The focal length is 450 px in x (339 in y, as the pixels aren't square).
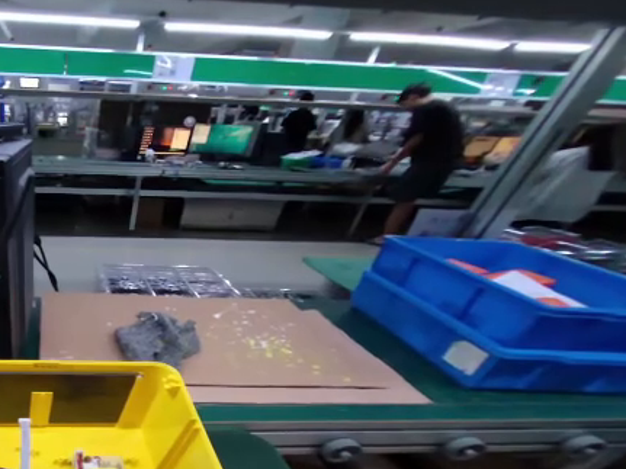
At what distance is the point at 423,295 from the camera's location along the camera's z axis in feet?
3.02

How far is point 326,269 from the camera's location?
8.549 feet

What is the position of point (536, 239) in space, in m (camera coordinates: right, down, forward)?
(0.688, 0.071, 2.194)

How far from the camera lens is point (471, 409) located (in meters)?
0.76

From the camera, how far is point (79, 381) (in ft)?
1.44

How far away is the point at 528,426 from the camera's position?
79.5 centimetres

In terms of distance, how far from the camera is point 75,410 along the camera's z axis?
411 millimetres

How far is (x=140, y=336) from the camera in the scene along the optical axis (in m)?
0.63

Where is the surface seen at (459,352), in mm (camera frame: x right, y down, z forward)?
(213, 239, 848)

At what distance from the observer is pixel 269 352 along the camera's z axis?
29.12 inches

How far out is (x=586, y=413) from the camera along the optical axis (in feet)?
2.82

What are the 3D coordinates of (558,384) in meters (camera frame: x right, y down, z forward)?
(0.326, 0.289, 0.837)
